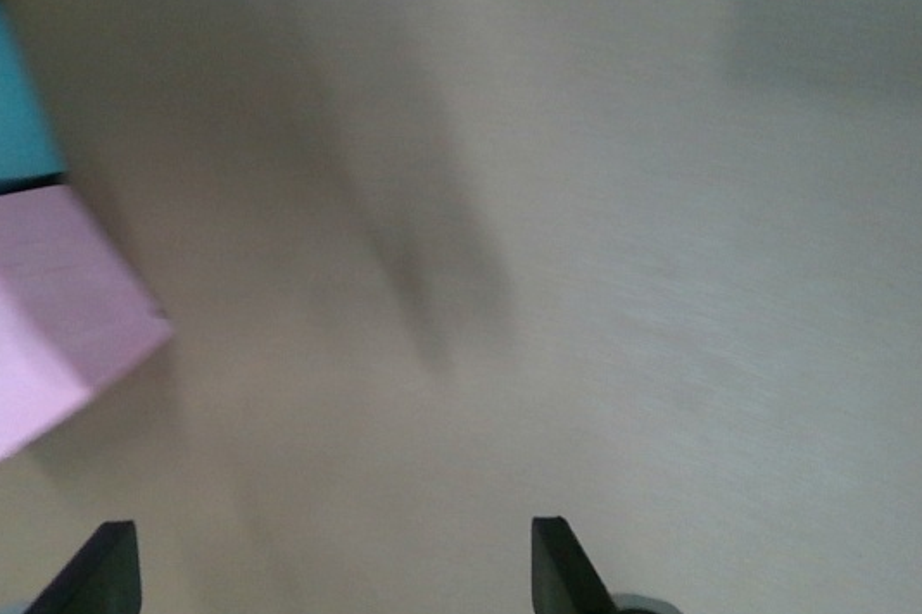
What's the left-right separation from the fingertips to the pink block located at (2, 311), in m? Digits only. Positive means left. 0.09
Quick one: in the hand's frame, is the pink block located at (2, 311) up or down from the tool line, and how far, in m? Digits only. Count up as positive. 0.05
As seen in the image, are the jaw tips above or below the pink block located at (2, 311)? below
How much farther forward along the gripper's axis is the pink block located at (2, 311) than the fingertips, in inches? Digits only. 1
